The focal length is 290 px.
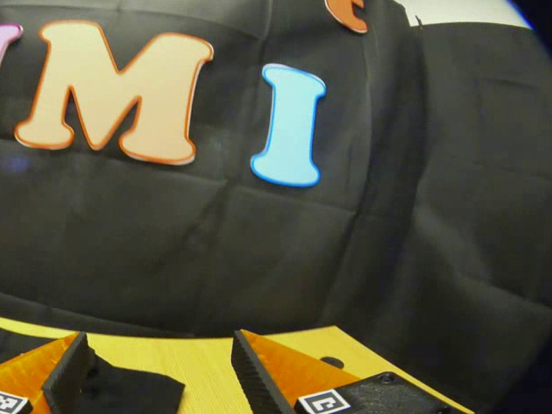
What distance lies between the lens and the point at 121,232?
1.435ft

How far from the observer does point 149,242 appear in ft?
1.511

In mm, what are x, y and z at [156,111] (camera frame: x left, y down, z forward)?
(202, -198, 445)

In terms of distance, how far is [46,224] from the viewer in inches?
14.73

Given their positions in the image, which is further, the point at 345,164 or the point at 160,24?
the point at 345,164

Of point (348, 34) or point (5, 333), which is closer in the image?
point (5, 333)

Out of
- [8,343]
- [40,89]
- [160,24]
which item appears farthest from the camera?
[160,24]

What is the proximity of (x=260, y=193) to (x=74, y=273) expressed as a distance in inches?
15.68

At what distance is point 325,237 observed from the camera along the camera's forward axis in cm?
63.6

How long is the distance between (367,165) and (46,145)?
0.700 meters

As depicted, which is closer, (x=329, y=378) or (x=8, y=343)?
(x=329, y=378)

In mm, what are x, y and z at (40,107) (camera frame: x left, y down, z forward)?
(400, -214, 344)

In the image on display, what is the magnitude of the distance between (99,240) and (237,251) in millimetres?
264

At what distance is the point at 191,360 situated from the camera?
38.8cm

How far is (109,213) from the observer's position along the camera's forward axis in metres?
0.425

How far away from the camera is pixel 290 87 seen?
1.844 ft

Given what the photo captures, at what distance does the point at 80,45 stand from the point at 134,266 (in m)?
0.506

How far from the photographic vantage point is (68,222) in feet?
1.291

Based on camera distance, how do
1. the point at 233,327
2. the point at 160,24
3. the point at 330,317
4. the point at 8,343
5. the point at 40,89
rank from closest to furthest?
1. the point at 8,343
2. the point at 40,89
3. the point at 160,24
4. the point at 233,327
5. the point at 330,317

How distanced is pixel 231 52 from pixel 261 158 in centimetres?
25.8

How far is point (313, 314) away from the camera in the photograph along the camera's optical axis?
26.15 inches

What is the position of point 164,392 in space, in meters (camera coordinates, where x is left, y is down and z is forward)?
(0.118, 0.286, 0.284)

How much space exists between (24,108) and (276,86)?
50.6 centimetres
